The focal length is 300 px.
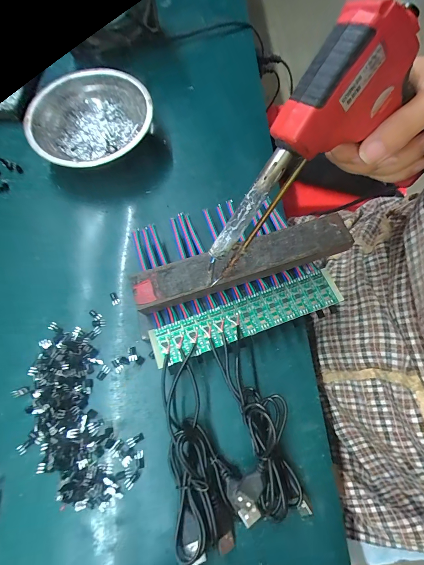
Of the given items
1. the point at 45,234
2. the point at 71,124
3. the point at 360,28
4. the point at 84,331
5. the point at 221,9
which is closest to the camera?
the point at 360,28

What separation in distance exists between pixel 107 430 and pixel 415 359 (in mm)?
259

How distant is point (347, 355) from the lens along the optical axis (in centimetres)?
29.3

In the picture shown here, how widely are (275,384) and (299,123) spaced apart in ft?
0.638

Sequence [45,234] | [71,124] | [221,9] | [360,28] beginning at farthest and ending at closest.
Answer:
[221,9] > [71,124] > [45,234] > [360,28]

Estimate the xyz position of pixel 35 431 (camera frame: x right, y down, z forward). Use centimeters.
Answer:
(-13.9, 11.7, 23.2)

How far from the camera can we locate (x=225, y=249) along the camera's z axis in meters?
0.210

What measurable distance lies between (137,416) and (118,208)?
19.8 cm

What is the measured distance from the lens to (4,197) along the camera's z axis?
307 millimetres

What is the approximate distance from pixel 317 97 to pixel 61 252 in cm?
25.1

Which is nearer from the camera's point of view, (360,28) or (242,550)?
(360,28)

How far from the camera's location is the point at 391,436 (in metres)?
0.269

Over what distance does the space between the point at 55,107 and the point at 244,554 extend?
1.426 ft

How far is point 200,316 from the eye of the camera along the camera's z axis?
0.824 ft

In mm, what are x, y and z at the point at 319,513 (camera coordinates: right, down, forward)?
(79, 170, 220)

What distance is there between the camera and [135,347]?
258 millimetres

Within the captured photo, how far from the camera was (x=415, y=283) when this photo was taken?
23.0 centimetres

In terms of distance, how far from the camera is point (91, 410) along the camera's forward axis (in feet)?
0.786

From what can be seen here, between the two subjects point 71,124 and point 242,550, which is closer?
point 242,550

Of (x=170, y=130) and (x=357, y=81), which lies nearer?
(x=357, y=81)

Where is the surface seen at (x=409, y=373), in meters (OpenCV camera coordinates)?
(0.171, 0.079, 0.260)

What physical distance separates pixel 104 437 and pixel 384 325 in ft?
0.845

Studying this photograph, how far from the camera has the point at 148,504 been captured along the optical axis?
22.0 cm
